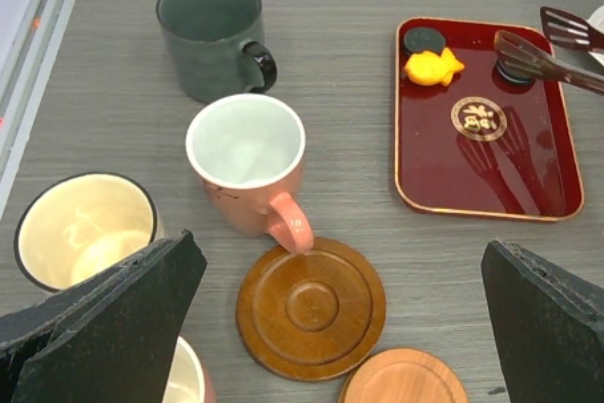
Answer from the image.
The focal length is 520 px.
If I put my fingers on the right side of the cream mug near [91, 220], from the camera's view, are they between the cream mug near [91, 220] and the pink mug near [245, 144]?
yes
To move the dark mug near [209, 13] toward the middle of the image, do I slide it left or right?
right
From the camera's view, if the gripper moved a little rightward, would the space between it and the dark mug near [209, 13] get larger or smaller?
larger
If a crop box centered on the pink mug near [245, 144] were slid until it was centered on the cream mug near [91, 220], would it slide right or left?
left
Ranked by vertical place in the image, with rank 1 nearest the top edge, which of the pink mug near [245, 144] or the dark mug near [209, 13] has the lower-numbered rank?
the dark mug
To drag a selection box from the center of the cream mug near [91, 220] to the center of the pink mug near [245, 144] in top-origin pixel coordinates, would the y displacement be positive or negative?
negative
